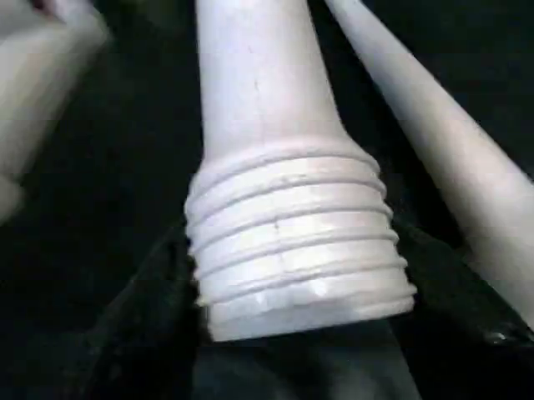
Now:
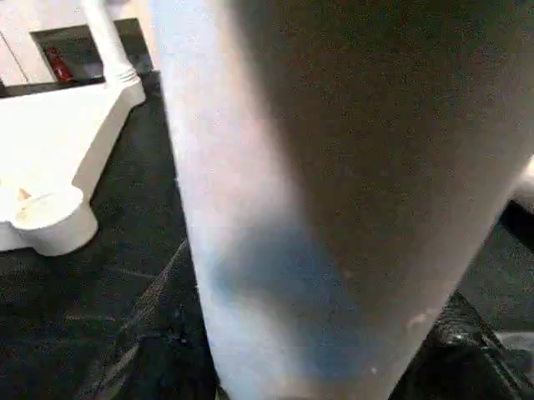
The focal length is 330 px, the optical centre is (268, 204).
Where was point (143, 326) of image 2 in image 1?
on the gripper
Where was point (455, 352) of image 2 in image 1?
on the gripper
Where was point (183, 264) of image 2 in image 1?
on the gripper
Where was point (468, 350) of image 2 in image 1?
on the gripper
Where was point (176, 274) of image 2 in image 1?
on the gripper
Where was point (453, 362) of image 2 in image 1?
on the gripper
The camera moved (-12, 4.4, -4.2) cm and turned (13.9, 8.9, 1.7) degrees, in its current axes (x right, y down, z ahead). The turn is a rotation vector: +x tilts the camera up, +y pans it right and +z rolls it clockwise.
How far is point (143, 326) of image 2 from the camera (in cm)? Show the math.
Match in image 1: it moves with the camera, so can't triangulate
Depth ~ 6.4 cm
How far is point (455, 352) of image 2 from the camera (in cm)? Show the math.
Match in image 1: it moves with the camera, so can't triangulate
Depth ~ 6.6 cm
